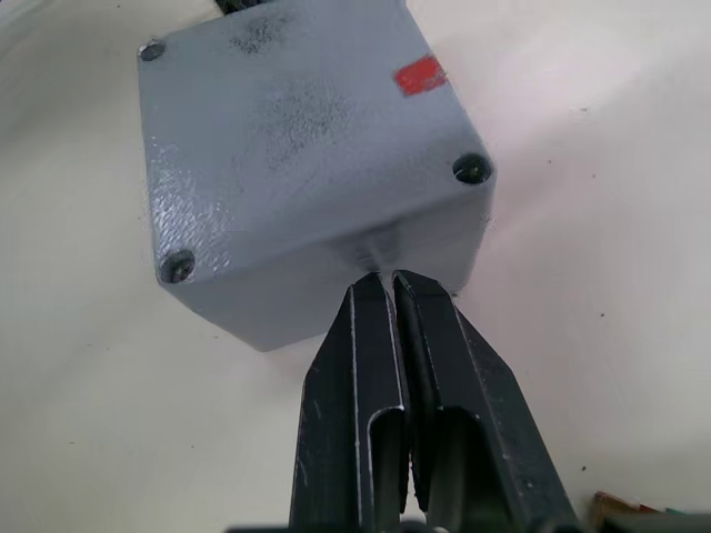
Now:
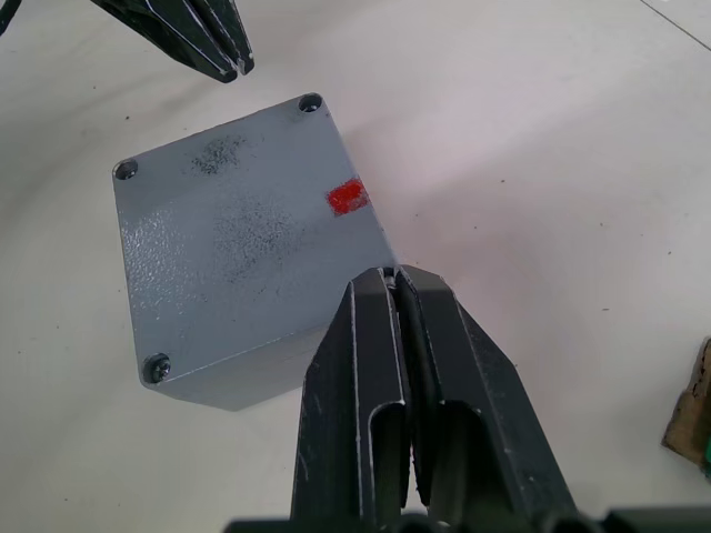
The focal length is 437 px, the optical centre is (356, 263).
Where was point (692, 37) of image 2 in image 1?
out of view
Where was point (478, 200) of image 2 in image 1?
[567, 140]
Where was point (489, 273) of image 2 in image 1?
[581, 221]
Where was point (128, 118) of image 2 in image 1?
hidden
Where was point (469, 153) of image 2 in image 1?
[557, 90]
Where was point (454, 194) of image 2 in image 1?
[540, 134]
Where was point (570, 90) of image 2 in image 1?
[680, 20]
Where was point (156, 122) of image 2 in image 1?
hidden
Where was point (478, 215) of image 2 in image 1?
[567, 157]
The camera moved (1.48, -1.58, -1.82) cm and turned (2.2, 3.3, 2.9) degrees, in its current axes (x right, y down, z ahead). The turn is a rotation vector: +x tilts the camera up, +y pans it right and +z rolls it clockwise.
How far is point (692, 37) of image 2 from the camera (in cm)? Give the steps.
Match in image 1: out of view, so can't triangulate
Estimated depth ~ 20.7 cm
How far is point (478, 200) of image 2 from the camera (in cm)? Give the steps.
Match in image 1: (567, 140)
Lens distortion: small
Without the rotation = (567, 140) rotated by (-2.2, -3.3, -2.9) degrees = (529, 151)
Parallax in x = 529 - 478 = 51 px
Pixels from centre = 529 - 356 = 173 px
Depth = (focal length * move right - pixels from centre * move ahead) / parallax = (437 * 1.48 - 173 * (-1.82)) / 51 = (646.76 - (-314.86)) / 51 = 961.62 / 51 = 18.9 cm
